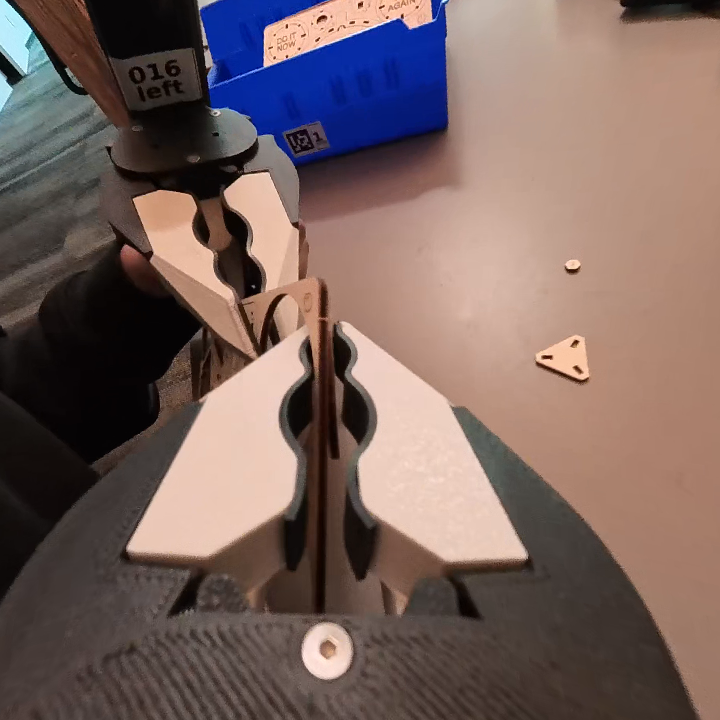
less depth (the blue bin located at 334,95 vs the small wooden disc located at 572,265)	The small wooden disc
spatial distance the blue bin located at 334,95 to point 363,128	41 mm
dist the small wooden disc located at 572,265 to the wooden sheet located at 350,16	375 mm
